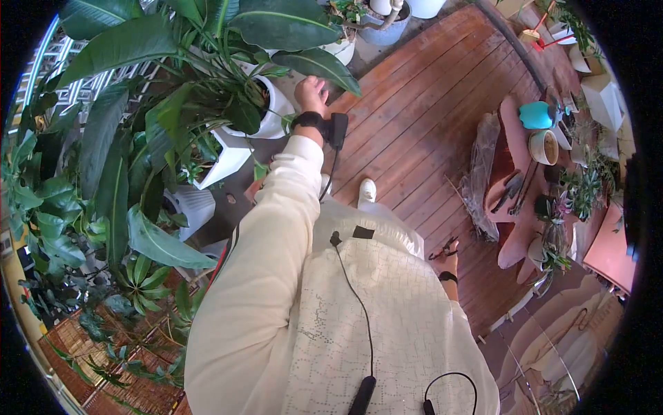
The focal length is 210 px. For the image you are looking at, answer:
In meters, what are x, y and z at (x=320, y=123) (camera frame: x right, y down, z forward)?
(0.005, -0.154, 0.368)

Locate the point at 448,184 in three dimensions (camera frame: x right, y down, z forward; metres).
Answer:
(0.857, -0.152, 1.201)

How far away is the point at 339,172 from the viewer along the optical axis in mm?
1294

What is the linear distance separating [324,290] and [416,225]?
1.25 meters

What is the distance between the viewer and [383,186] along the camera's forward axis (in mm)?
1290

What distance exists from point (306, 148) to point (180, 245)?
32.2cm

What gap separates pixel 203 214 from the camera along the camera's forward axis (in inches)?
52.67

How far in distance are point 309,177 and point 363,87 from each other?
1.15 m

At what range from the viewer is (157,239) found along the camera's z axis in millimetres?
339

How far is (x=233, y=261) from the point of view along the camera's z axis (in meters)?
0.20

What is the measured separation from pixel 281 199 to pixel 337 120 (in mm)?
196

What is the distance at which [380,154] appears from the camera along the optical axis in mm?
1250

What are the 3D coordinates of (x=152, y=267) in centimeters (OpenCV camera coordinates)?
(-65.2, 23.3, 62.1)

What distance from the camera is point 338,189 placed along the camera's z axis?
4.373 ft

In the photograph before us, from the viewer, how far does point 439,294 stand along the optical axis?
0.28 m

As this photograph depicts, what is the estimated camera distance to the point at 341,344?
0.547ft

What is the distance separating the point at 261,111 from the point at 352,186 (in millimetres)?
740

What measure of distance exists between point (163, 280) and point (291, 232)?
765 mm
